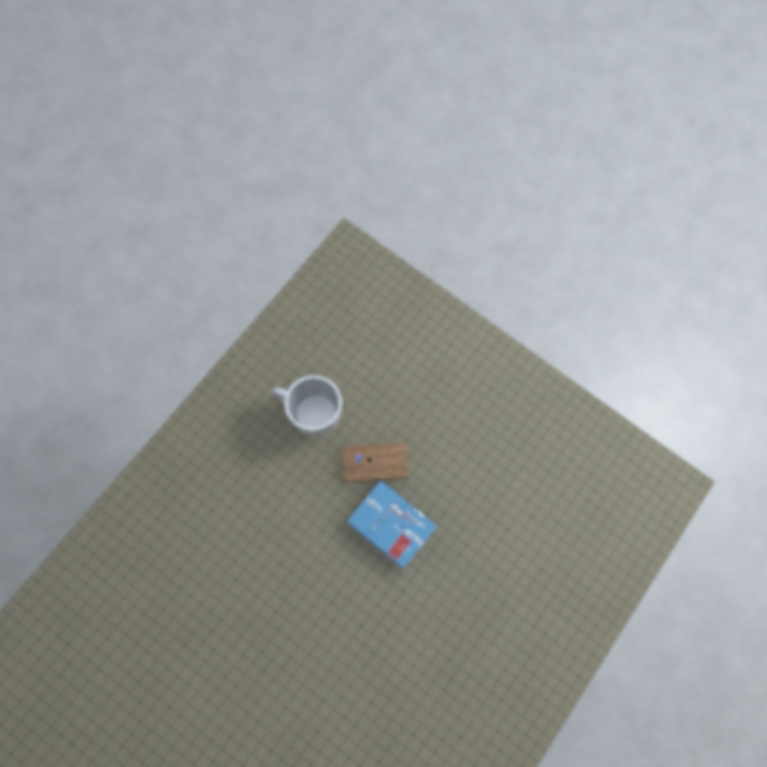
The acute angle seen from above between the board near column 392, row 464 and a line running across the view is 4 deg.
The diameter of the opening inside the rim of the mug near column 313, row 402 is 2.7 in.
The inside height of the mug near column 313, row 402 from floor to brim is 2.6 in.
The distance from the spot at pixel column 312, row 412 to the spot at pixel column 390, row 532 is 8.1 in.
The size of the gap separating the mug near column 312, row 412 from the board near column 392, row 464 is 1.1 in.
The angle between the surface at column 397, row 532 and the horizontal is 0 deg.
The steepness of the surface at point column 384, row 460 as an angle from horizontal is 2 deg.
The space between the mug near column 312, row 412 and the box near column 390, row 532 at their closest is 3.9 in.
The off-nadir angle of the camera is 16 deg.
